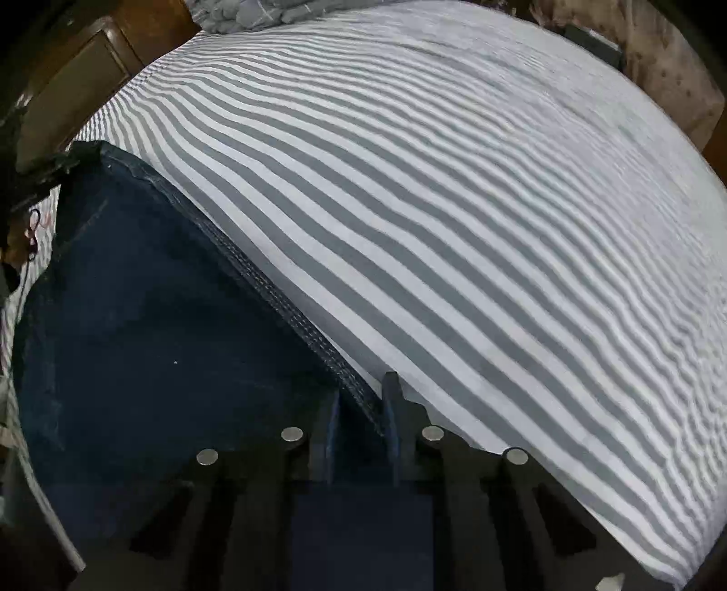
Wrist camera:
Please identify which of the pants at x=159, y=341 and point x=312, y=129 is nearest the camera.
the pants at x=159, y=341

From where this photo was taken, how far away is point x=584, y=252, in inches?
Depth: 5.6 inches.

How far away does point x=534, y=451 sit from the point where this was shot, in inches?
About 4.5 inches from the camera.

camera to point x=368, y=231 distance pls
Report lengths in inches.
Estimated at 6.3 inches.

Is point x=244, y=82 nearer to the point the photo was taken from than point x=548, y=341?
No.

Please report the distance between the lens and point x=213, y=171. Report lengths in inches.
Close to 7.6 inches.

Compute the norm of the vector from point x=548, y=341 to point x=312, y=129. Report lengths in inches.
They're about 9.0 inches apart.

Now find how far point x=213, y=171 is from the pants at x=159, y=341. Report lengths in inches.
Approximately 5.9 inches.

